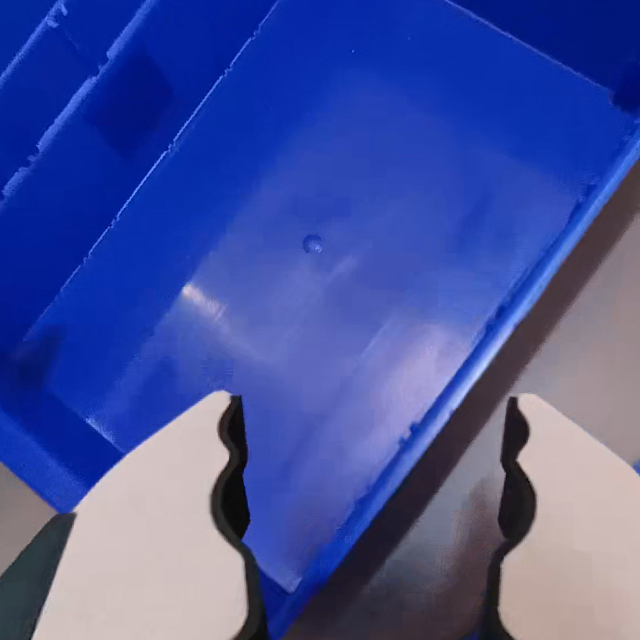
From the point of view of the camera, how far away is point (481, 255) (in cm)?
26.1

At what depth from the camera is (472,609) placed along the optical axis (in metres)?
0.217

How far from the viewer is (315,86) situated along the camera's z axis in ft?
1.002

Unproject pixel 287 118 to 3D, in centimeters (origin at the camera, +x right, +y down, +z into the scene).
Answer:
(-1.2, -9.1, 30.4)

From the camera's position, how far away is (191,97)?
0.310 metres

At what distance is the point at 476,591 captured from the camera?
0.219m

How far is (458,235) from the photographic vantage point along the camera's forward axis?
26.6 centimetres

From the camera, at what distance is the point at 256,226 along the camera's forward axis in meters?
0.291

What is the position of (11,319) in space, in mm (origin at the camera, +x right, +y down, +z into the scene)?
(-142, 5, 291)

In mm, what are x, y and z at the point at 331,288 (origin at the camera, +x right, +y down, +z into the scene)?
(8, -10, 274)

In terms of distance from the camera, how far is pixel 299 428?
258 mm

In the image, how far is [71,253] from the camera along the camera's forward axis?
0.987ft
